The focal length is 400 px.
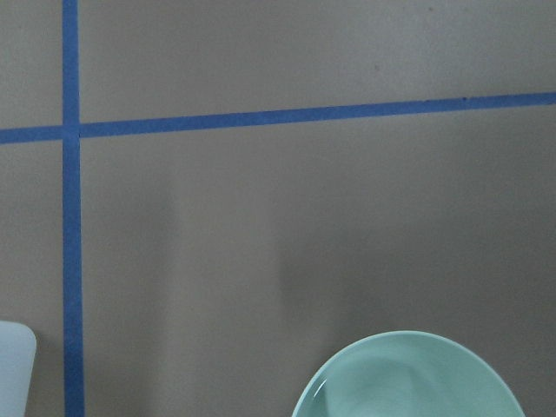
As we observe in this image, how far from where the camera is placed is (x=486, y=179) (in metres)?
0.268

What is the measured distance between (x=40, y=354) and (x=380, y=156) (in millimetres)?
228

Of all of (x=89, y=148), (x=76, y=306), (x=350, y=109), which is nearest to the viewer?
(x=76, y=306)

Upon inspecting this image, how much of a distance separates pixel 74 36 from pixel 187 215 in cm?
14.3

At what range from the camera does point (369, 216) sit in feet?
0.828

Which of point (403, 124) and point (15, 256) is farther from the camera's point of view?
point (403, 124)

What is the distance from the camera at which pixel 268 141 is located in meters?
0.258

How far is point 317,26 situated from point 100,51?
147 millimetres

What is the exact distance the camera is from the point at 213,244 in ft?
0.779

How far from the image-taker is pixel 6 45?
25.6 centimetres

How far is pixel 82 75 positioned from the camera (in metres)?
0.256

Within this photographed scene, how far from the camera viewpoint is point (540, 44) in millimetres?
301

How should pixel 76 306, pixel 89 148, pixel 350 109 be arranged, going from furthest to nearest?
pixel 350 109 > pixel 89 148 > pixel 76 306

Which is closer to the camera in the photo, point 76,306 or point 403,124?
point 76,306

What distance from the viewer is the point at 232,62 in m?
0.270

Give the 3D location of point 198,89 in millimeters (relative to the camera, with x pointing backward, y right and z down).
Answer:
(-262, -52, -78)

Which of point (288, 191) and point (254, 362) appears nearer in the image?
point (254, 362)

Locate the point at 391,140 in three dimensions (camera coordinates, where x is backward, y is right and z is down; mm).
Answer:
(-268, 75, -47)

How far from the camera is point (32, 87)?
25.1cm

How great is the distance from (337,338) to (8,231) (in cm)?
19.6

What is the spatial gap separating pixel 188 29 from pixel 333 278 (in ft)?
0.623

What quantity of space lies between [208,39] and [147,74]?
0.048 meters

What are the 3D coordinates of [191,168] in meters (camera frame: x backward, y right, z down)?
(-0.248, -0.053, -0.026)
